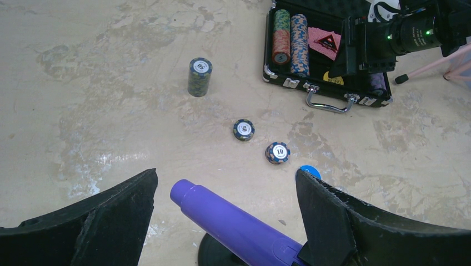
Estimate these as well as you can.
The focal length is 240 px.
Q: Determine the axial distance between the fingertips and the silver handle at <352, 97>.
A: About 12.5 in.
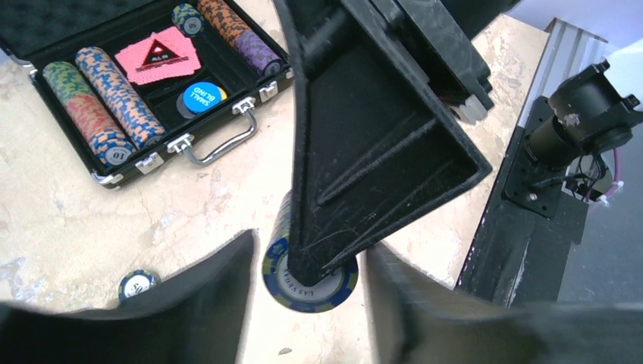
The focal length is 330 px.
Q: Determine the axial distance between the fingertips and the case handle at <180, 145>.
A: About 8.9 in.
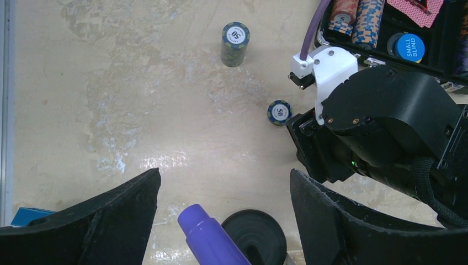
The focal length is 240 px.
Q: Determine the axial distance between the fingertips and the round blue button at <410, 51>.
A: About 11.4 in.
